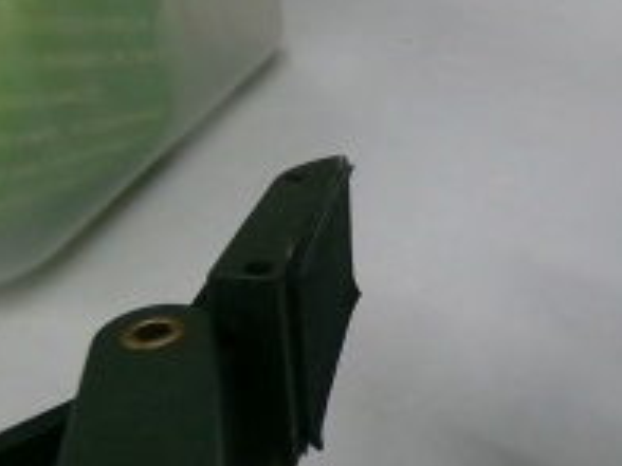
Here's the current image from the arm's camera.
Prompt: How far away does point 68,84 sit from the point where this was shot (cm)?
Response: 16 centimetres or so.

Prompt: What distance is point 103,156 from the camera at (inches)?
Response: 7 inches.

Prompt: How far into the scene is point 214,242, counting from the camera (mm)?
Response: About 176 millimetres.

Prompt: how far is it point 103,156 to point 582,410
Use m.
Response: Roughly 0.12 metres.

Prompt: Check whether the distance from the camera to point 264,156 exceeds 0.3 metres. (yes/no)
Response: no

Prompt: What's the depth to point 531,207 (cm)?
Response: That's 17 centimetres.

